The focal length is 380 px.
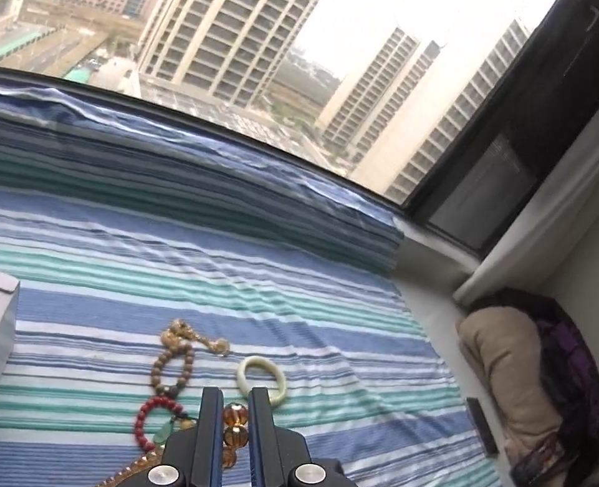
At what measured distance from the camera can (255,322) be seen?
1.926ft

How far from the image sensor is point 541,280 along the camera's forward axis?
124.3 centimetres

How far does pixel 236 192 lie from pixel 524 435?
2.973 ft

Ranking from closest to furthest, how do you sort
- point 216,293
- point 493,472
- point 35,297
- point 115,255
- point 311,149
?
point 35,297 < point 115,255 < point 216,293 < point 493,472 < point 311,149

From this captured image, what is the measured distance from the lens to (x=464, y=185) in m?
1.197

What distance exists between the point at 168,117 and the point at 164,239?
0.254m

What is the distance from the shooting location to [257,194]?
74.5 centimetres

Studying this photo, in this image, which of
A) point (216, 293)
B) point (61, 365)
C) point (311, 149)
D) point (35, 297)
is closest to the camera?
point (61, 365)

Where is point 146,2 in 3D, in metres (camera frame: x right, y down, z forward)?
(-0.256, -0.467, 0.582)

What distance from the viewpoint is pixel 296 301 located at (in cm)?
69.5

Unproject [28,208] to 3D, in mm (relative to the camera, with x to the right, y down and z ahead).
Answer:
(-400, -67, 475)

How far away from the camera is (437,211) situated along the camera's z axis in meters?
1.254

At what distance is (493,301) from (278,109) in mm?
930

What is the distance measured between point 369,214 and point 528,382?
0.607 metres

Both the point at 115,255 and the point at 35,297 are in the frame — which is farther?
the point at 115,255

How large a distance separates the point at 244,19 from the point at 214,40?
77mm

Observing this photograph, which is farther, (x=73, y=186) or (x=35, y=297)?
(x=73, y=186)

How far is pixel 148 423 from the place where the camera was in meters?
0.356

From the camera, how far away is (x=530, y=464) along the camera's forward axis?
0.705 meters

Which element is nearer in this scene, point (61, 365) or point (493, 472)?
point (61, 365)

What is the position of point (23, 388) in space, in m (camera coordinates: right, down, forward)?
(-0.275, 0.140, 0.293)

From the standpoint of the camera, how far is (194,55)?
0.690 metres

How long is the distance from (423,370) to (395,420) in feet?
0.721
